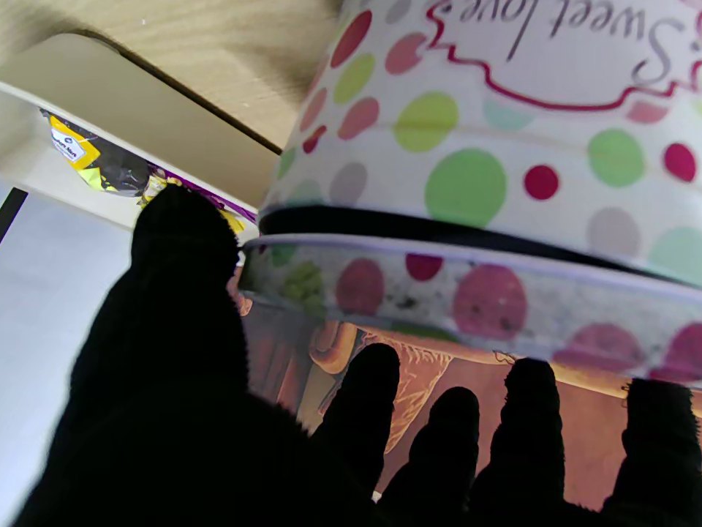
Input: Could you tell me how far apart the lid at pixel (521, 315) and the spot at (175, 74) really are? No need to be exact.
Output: 19 cm
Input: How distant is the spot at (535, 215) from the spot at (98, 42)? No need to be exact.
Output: 20 cm
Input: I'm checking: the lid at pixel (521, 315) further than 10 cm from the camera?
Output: nope
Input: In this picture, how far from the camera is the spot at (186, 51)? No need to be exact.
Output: 16 cm
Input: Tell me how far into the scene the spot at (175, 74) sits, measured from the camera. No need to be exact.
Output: 18 cm
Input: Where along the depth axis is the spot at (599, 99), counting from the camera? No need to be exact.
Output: 5 cm
